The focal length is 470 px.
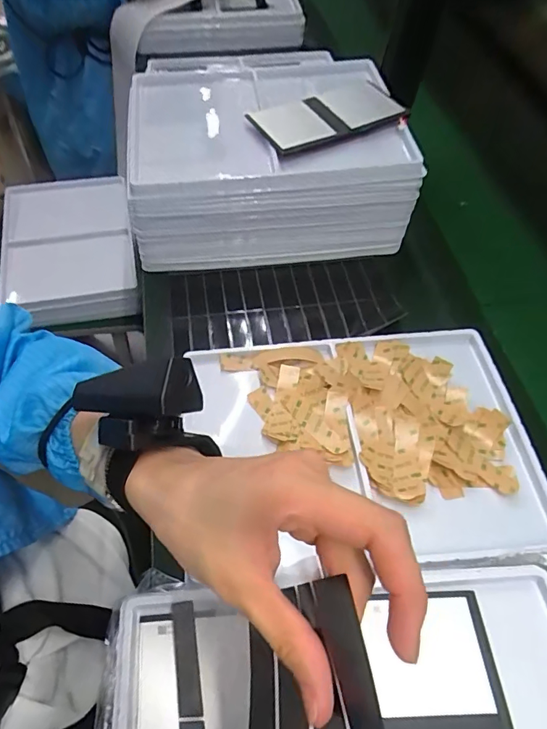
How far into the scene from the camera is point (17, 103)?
1722 mm

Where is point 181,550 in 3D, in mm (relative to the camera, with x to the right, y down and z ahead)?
(-43, 86, 204)

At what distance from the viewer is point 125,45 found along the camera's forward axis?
106.5cm

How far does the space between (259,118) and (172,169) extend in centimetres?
12.5

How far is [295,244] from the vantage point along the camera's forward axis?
1.925 feet

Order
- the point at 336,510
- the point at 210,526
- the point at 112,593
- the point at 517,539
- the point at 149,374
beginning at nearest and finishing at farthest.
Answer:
the point at 336,510 → the point at 210,526 → the point at 149,374 → the point at 517,539 → the point at 112,593

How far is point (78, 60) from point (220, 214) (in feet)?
3.151

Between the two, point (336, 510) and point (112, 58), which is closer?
point (336, 510)

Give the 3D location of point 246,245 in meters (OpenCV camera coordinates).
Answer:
(-0.035, -0.143, 0.586)

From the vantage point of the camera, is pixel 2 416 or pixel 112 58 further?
pixel 112 58

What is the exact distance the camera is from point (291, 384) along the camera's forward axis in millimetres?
466

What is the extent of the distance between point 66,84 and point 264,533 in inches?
54.96

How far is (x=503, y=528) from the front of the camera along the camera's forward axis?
396 mm

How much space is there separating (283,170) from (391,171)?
0.377ft

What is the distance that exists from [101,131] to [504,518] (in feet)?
3.997

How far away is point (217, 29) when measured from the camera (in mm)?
1051

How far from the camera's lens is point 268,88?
700 millimetres

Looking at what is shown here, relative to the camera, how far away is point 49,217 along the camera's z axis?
0.961 metres

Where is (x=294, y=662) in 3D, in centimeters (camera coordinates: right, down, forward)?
(0.8, 11.7, 17.3)

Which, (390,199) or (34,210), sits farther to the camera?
(34,210)

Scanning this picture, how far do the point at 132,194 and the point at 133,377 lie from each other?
351 mm

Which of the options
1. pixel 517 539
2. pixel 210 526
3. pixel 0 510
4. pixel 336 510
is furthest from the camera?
pixel 517 539

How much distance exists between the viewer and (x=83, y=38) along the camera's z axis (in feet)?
3.827
